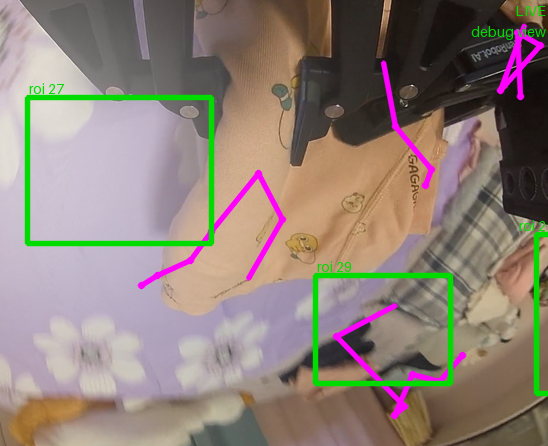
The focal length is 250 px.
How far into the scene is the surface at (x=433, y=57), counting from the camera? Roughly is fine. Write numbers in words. Two inches
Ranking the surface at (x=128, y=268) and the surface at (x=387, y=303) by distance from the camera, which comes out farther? The surface at (x=387, y=303)
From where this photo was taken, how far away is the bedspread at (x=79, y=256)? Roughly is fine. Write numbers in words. Nine inches
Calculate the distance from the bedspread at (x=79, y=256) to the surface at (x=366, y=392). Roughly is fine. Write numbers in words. Sixty-eight inches
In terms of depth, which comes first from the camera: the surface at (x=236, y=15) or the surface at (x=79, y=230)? The surface at (x=236, y=15)
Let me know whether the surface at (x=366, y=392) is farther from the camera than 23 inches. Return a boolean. True
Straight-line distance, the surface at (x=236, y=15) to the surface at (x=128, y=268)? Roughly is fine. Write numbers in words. Eleven inches
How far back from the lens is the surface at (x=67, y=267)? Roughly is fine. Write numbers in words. Nine inches
